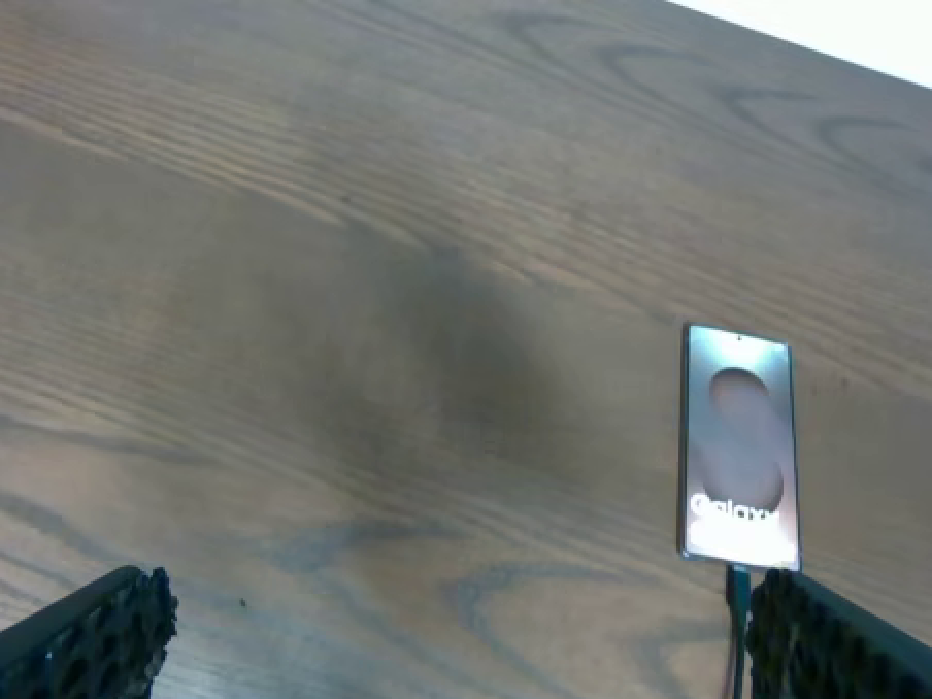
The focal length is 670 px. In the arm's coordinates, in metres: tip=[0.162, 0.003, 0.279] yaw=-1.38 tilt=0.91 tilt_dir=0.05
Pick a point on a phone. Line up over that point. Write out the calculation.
Phone: pixel (739, 518)
Where the gripper would land: (363, 662)
Offset right in the picture ≈ 0.227 m
Offset up in the picture ≈ 0.085 m
Picture right, in the arm's axes = (cos(yaw), sin(yaw)) = (cos(-1.38), sin(-1.38)) = (0.190, -0.982)
Picture up, in the arm's axes = (-sin(yaw), cos(yaw)) = (0.982, 0.190)
Move = offset right × picture right + offset up × picture up = 0.227 × (0.190, -0.982) + 0.085 × (0.982, 0.190) = (0.127, -0.207) m
Target = tip + move = (0.162, 0.003) + (0.127, -0.207) = (0.289, -0.204) m
Distance to move = √(0.127² + (-0.207)²) = 0.243 m
Lined up before the move (within 0.02 m)? 0.243 ≥ 0.02, so no
